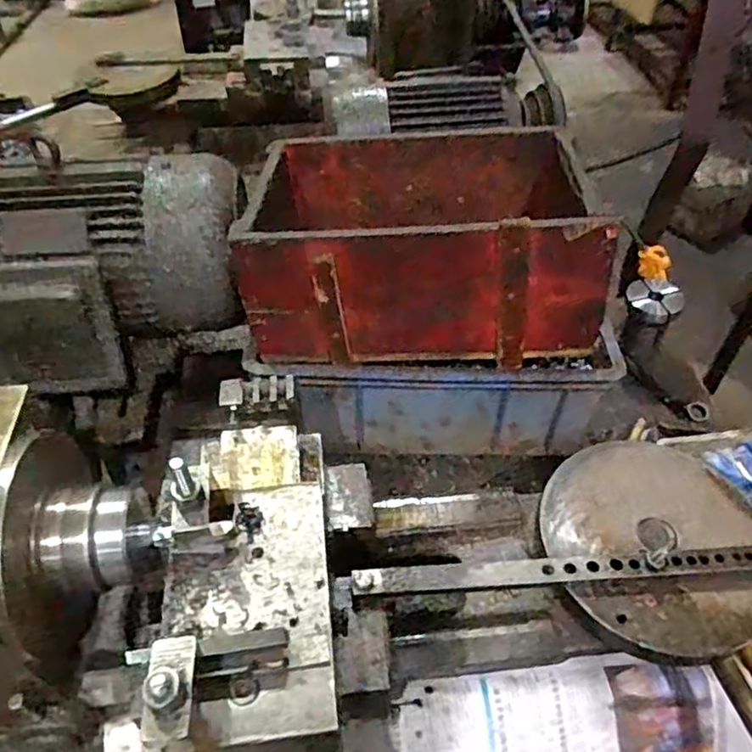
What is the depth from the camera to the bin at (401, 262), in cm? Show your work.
Edges: (233, 262), (619, 244)
Actual span parallel to the image plane ≈ 42.4 cm
Apparent span = √((619 − 233)² + (262 − 244)²) = 386 px
Focal length ≈ 640 px
Distance from the camera = focal length × actual span / apparent span = 640 × 42.4 / 386 = 70.3 cm
